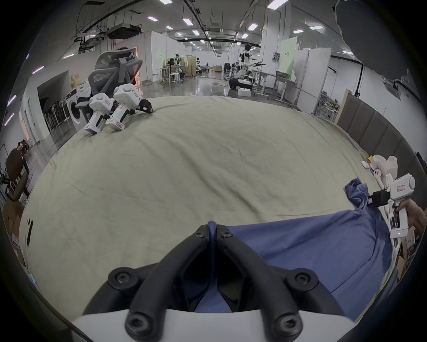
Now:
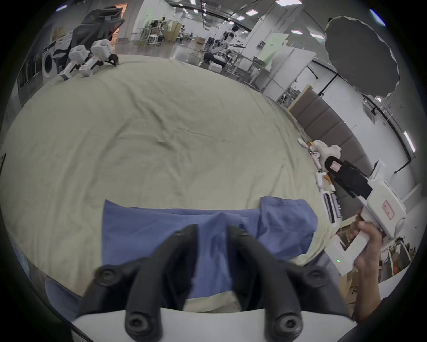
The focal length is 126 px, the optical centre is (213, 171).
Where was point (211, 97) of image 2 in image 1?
[283, 148]
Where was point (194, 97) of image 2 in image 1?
[269, 156]
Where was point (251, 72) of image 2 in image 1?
[277, 87]
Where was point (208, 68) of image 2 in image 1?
[237, 94]
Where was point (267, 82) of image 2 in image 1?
[297, 93]
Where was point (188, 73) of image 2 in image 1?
[239, 115]
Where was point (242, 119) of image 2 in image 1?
[321, 169]
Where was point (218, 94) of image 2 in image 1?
[285, 140]
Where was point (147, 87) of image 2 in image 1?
[207, 153]
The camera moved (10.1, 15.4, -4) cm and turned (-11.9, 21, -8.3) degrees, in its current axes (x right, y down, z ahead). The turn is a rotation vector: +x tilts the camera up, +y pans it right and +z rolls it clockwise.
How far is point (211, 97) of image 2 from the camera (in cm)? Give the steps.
In image 1: (283, 148)
Lens distortion: too large to triangulate
Depth: about 42.6 cm
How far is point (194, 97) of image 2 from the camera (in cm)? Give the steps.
In image 1: (269, 156)
Lens distortion: too large to triangulate
Depth: about 37.4 cm
